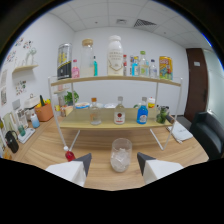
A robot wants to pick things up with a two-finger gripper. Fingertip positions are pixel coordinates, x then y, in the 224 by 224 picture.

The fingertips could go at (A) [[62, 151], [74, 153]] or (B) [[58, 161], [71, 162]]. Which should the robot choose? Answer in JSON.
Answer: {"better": "A", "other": "misses"}

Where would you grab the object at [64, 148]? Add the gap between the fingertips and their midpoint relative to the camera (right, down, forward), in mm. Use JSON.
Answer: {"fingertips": [[62, 152], [74, 154]], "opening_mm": 52, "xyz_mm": [-171, 158, 282]}

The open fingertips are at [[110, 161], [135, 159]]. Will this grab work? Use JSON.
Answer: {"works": false, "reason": "slips"}

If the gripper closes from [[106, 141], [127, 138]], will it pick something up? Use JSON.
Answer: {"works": false, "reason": "misses"}

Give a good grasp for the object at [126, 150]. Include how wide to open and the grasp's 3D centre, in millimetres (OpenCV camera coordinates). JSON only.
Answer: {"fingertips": [[108, 149], [134, 151]], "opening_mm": 83, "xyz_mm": [31, 123, 261]}

